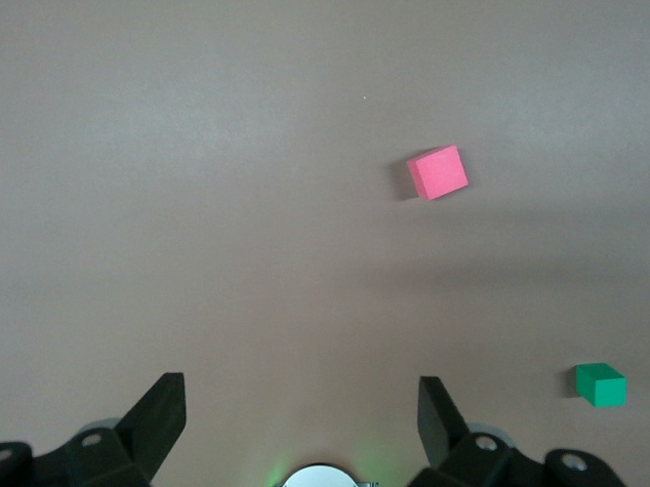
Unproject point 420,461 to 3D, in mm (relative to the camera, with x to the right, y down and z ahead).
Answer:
(177, 403, 722)

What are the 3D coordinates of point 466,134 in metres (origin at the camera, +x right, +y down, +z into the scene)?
(0.215, -0.164, 0.599)

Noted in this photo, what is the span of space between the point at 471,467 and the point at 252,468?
74.9 centimetres

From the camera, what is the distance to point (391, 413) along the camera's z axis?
70.1 centimetres

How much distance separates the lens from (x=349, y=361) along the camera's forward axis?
68.0 cm

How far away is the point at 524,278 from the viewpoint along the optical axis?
0.646m

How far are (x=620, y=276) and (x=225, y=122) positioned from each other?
0.681 m

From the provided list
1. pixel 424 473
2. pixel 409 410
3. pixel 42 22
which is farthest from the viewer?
pixel 409 410

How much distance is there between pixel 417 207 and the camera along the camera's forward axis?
62.3 cm

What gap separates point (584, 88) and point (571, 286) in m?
0.308

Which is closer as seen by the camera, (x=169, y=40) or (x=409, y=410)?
(x=169, y=40)

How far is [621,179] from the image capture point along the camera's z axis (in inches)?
24.08

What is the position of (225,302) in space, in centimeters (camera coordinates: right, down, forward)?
(-16.6, 9.9, 65.8)

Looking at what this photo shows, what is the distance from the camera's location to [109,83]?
588mm

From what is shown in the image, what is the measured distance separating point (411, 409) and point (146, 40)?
730 millimetres

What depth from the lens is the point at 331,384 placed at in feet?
2.262

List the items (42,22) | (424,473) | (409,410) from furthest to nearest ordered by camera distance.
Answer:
(409,410), (42,22), (424,473)

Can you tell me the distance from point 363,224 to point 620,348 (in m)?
0.496

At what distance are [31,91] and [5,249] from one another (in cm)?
25.5

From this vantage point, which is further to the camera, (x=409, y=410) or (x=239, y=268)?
(x=409, y=410)

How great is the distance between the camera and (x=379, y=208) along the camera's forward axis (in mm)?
624

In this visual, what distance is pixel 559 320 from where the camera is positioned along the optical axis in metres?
0.661

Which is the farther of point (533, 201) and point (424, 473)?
point (533, 201)
